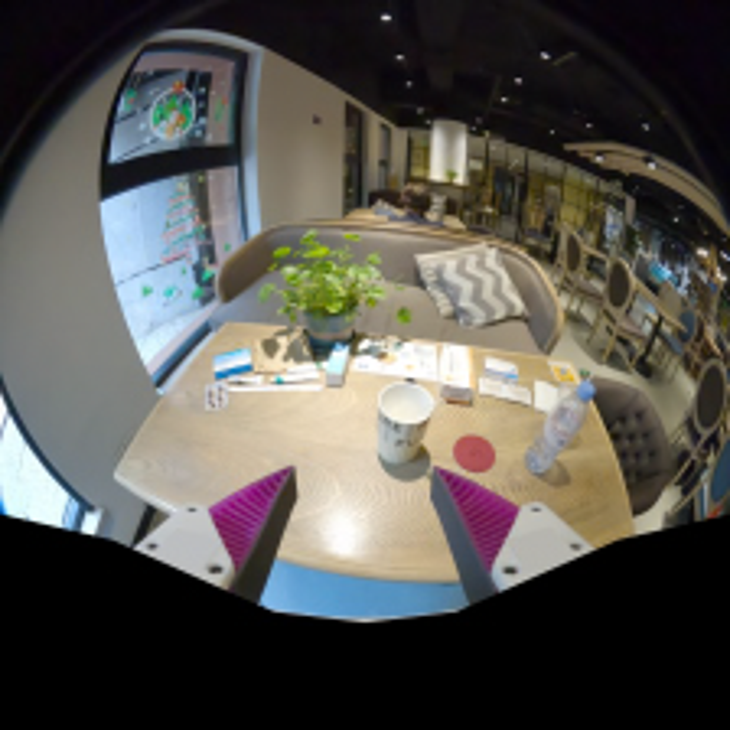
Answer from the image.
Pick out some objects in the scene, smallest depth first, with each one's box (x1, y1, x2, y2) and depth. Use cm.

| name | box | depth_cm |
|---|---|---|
| clear plastic water bottle | [525, 381, 596, 473] | 37.9 |
| white cup | [378, 381, 437, 463] | 49.7 |
| red round coaster | [453, 437, 495, 473] | 51.3 |
| green potted plant | [257, 231, 388, 349] | 64.5 |
| blue and white box | [326, 342, 349, 388] | 66.4 |
| blue and white box | [212, 349, 254, 378] | 66.7 |
| blue and white box | [486, 358, 518, 385] | 69.0 |
| gray sofa | [212, 218, 564, 355] | 75.1 |
| patterned cushion | [437, 248, 528, 329] | 131.0 |
| patterned cushion | [414, 241, 486, 319] | 147.1 |
| wooden chair | [564, 231, 603, 313] | 235.4 |

